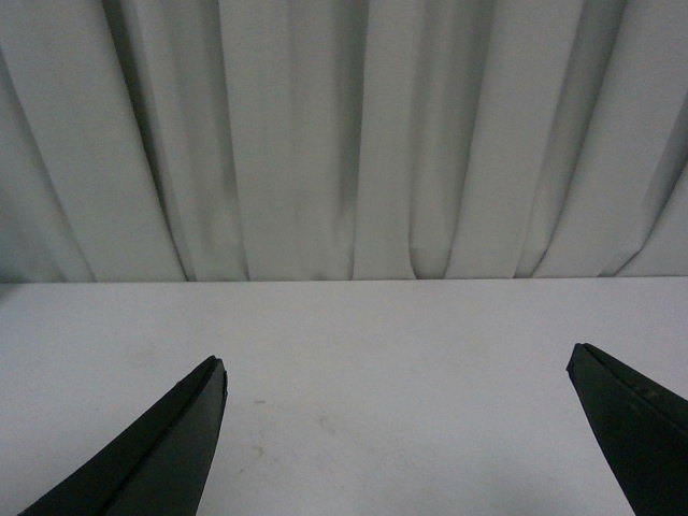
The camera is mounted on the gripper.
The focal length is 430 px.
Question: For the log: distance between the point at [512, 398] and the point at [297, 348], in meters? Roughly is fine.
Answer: 0.24 meters

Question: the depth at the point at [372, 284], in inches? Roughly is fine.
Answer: 24 inches

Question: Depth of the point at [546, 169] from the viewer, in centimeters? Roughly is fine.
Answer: 51 centimeters

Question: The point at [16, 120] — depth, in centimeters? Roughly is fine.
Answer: 47 centimeters

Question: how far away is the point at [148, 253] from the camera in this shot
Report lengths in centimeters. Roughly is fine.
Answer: 58 centimeters

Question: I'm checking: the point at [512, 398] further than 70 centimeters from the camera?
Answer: No

